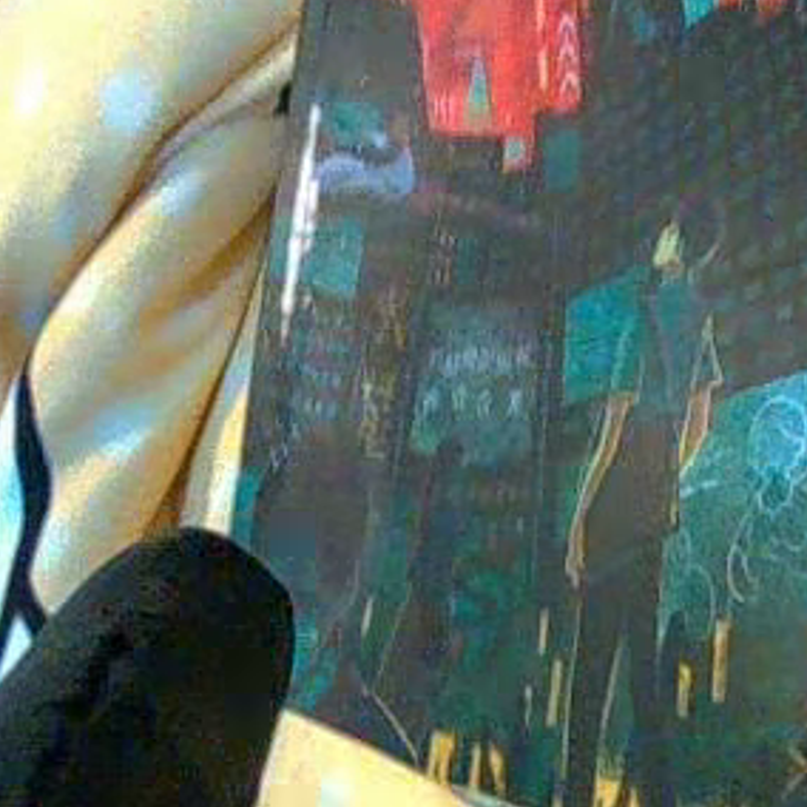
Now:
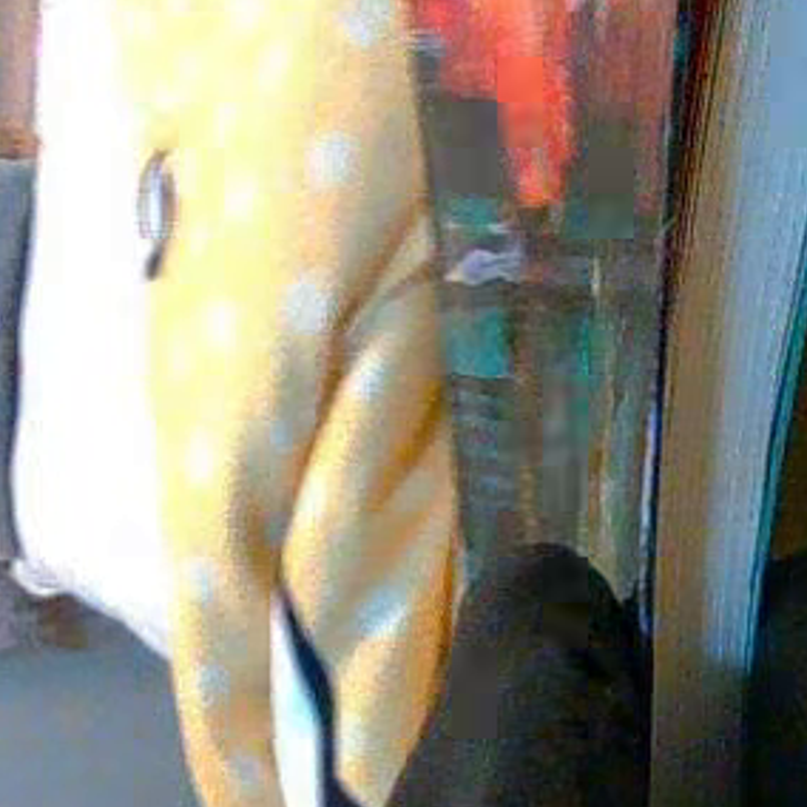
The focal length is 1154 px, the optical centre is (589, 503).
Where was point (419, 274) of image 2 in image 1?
[256, 107]
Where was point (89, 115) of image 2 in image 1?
out of view
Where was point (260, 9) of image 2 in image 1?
out of view
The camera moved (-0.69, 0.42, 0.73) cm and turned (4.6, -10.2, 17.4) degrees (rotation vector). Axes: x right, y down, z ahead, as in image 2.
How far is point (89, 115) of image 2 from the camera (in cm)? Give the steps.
Same point in image 1: out of view, so can't triangulate
Estimated depth ≈ 83.4 cm
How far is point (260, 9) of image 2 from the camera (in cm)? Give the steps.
Same point in image 1: out of view, so can't triangulate
Estimated depth ≈ 21.1 cm
